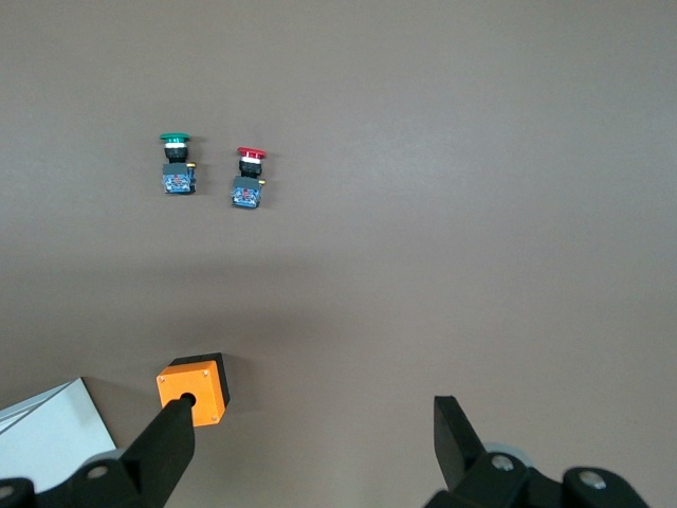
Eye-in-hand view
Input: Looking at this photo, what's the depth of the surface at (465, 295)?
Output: Approximately 60.1 centimeters
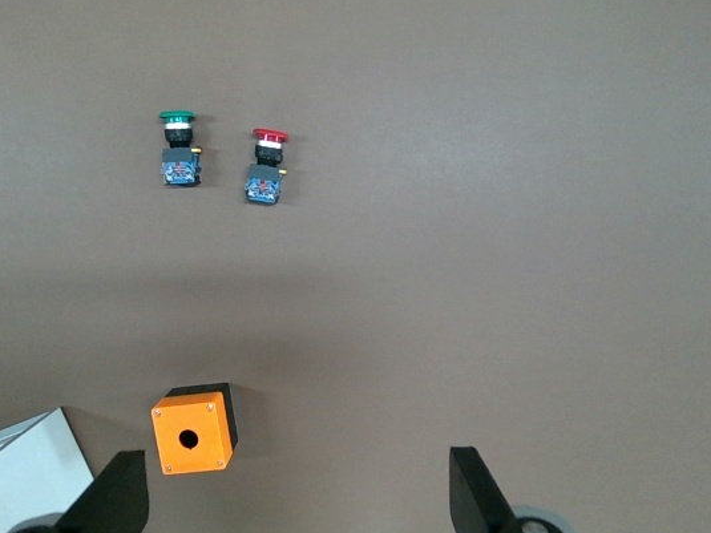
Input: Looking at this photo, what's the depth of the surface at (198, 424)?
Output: Approximately 55.1 centimeters
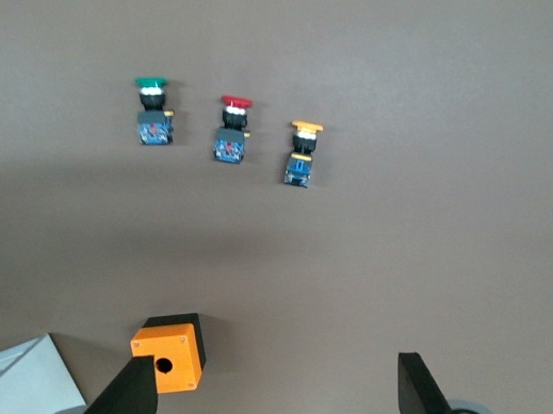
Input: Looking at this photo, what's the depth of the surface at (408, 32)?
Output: Approximately 49.4 centimeters
